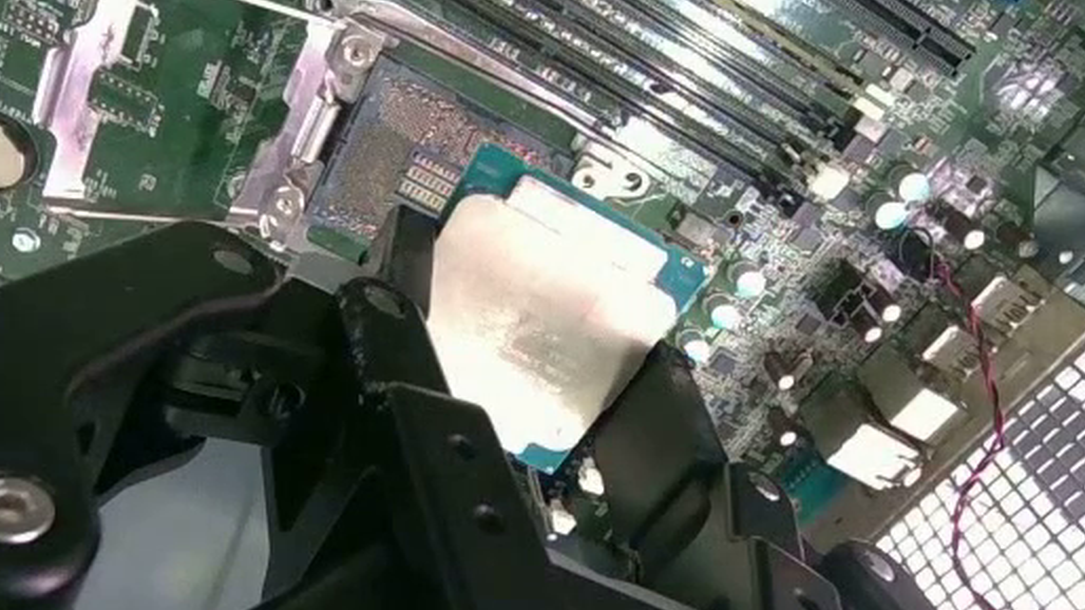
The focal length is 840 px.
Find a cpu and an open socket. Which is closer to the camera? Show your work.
Cpu: pixel (541, 309), depth: about 14.3 cm
Open socket: pixel (410, 159), depth: about 23.0 cm
Comparison: 14.3 < 23.0
Closer: cpu
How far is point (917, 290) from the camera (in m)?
0.248
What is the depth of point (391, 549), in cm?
8.0
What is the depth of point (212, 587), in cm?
21.1
